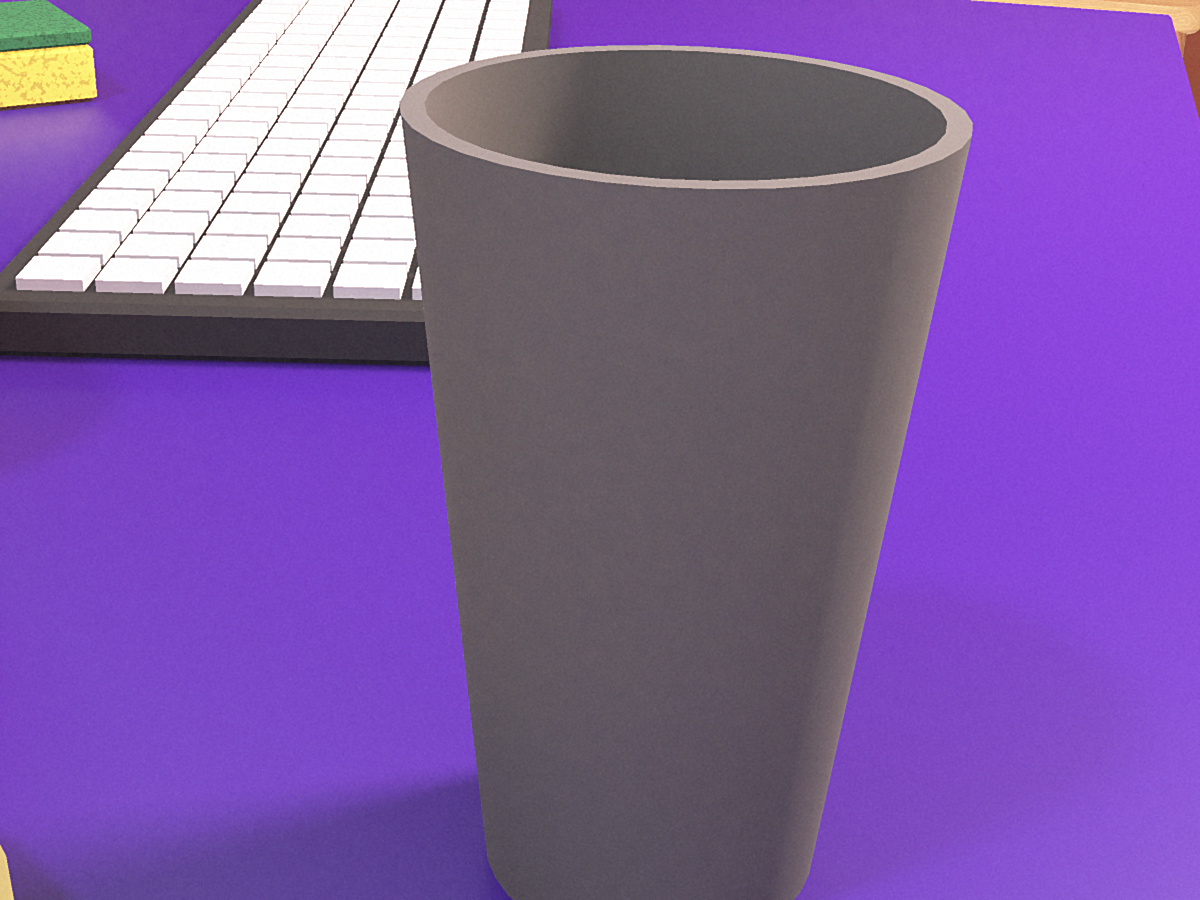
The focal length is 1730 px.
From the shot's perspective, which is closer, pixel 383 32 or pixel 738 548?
pixel 738 548

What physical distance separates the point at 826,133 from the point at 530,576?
74mm

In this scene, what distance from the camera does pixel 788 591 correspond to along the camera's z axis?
208 mm

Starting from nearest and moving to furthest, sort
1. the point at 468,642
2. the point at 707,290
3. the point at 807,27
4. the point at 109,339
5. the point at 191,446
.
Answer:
the point at 707,290, the point at 468,642, the point at 191,446, the point at 109,339, the point at 807,27

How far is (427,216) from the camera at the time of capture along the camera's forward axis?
0.200m

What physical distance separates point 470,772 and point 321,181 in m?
0.265

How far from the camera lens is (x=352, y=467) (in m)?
0.366

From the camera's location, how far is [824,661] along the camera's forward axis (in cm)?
21.9

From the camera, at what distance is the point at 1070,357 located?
434mm

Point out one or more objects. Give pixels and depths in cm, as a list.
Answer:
- cup [669,436]: 19.3 cm

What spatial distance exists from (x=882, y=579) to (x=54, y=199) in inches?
12.35

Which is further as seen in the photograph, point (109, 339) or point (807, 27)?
point (807, 27)

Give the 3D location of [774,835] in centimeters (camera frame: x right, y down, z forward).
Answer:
(2.3, 5.1, 23.0)

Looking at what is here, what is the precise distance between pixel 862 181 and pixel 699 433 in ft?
0.108

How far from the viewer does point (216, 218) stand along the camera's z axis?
1.513ft

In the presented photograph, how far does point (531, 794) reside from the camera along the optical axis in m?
0.228

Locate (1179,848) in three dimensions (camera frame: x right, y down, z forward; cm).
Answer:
(8.6, 5.9, 25.7)

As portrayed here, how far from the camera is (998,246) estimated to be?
513 millimetres
